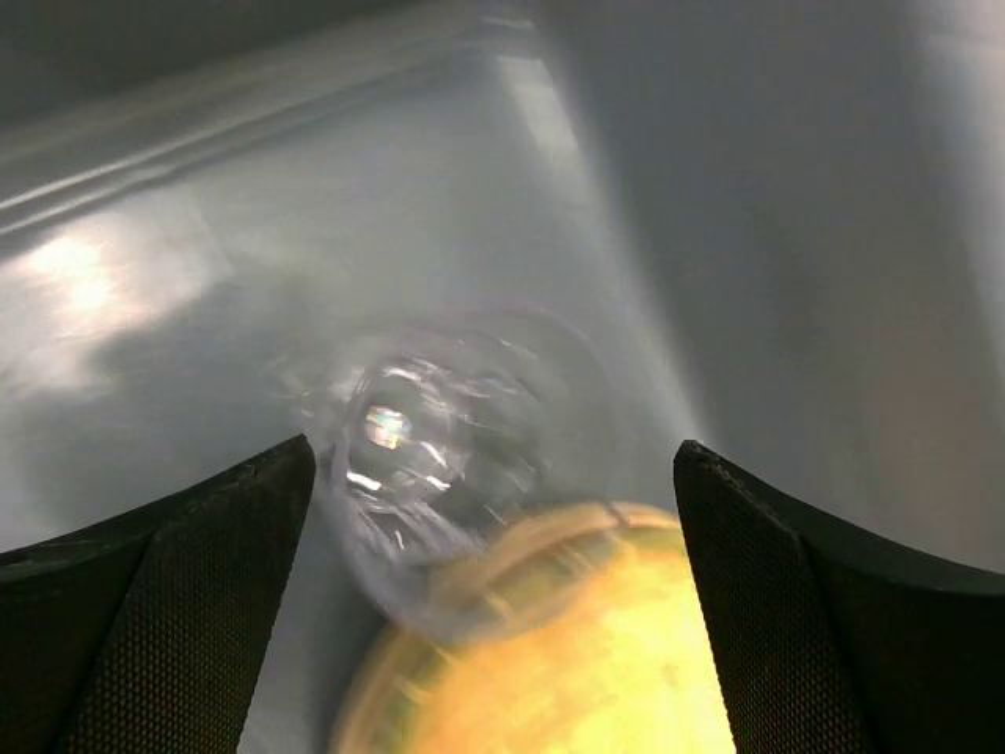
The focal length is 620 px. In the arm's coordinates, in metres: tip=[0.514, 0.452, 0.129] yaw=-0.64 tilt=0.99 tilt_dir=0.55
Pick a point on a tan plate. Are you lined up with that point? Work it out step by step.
Tan plate: pixel (605, 668)
Going straight down, the gripper lands at: (375, 425)
Offset right in the picture ≈ 0.091 m
Offset up in the picture ≈ -0.103 m
Picture right, in the arm's axes = (cos(yaw), sin(yaw)) = (cos(-0.64), sin(-0.64)) = (0.802, -0.597)
Picture up, in the arm's axes = (-sin(yaw), cos(yaw)) = (0.597, 0.802)
Move = offset right × picture right + offset up × picture up = 0.091 × (0.802, -0.597) + (-0.103) × (0.597, 0.802) = (0.011, -0.137) m
New position = tip + move = (0.514, 0.452) + (0.011, -0.137) = (0.525, 0.315) m
Distance to move = √(0.011² + (-0.137)²) = 0.137 m
Lined up (within 0.02 m)? 0.137 ≥ 0.02, so no
